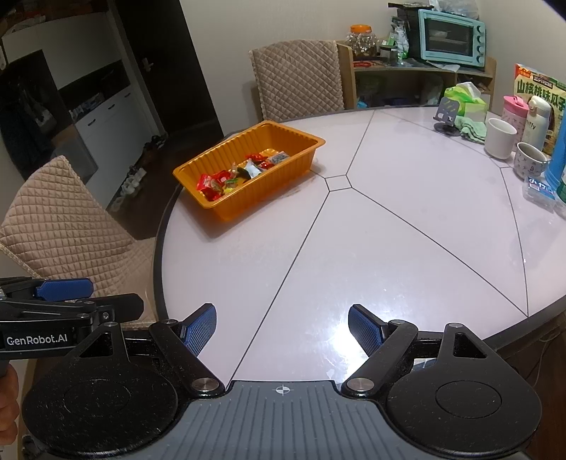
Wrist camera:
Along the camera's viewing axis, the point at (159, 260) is 47cm out.
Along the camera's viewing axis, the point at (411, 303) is 32cm out.
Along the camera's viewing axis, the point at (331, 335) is 32cm out.
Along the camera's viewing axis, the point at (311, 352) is 31cm out.
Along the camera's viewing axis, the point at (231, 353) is 32cm out.
